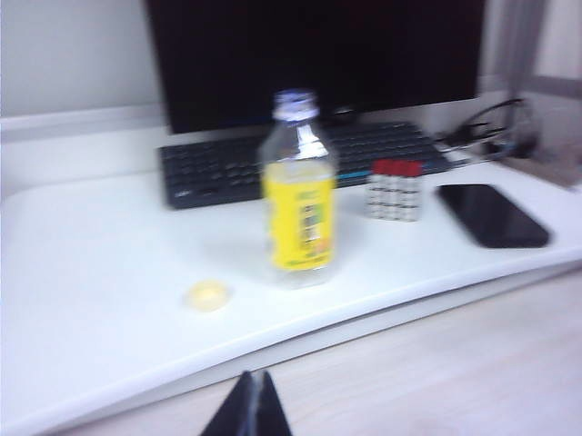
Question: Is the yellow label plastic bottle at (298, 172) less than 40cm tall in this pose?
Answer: yes

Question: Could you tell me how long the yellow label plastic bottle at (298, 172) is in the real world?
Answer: 17.2cm

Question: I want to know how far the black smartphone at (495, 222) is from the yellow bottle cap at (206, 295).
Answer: 32.8cm

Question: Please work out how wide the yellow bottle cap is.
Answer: 3.3cm

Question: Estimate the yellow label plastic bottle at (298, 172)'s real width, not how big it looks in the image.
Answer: 6.0cm

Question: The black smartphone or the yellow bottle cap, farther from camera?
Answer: the black smartphone

